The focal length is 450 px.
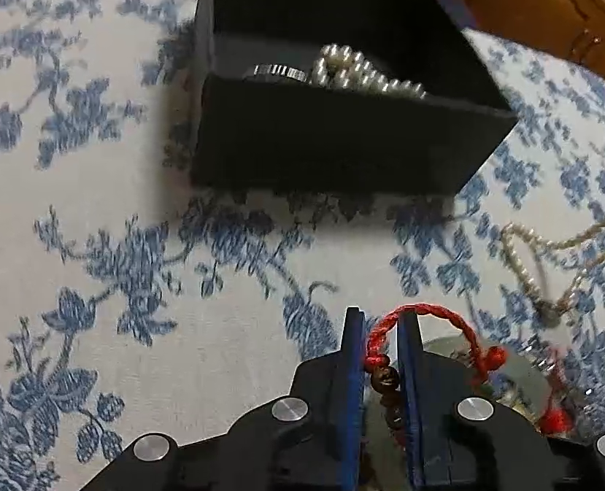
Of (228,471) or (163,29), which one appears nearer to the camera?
(228,471)

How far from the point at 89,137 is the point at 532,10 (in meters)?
1.747

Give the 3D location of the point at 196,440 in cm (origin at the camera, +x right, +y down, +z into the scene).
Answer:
(-3.3, 5.8, 12.4)

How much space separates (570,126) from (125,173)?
0.319 m

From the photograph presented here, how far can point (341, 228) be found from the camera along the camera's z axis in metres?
0.182

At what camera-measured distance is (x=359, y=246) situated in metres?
0.180

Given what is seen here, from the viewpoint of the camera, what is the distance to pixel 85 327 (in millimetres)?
132

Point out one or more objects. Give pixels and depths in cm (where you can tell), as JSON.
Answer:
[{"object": "blue floral cloth", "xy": [17, 166], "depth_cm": 15.3}, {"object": "red braided cord", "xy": [448, 316]}, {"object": "black jewelry box", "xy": [338, 144], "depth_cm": 16.4}]

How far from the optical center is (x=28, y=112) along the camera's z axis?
16.8 centimetres

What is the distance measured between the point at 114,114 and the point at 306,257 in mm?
105

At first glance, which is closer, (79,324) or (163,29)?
(79,324)

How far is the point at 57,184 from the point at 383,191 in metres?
0.138

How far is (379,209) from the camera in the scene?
0.194 metres

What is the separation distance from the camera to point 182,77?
205 mm

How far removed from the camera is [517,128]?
0.270m

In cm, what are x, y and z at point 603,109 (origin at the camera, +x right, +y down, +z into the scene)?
(29.0, -13.1, 35.1)

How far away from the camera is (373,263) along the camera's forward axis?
0.581 feet
